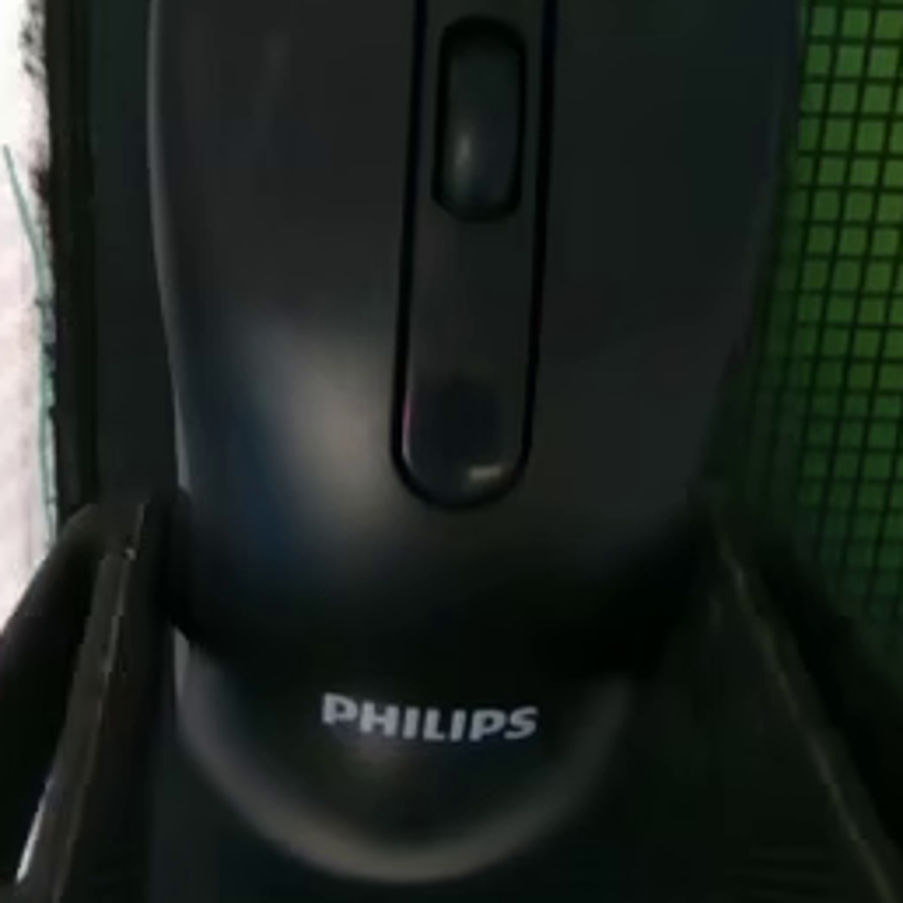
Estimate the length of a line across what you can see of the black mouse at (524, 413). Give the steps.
True size ~ 4.9 cm
Edge pixels: (176, 413), (715, 413)
Size in the image = 715 - 176 = 539 px
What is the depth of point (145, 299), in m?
0.129
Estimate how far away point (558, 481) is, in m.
0.100
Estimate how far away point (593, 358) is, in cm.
9.6
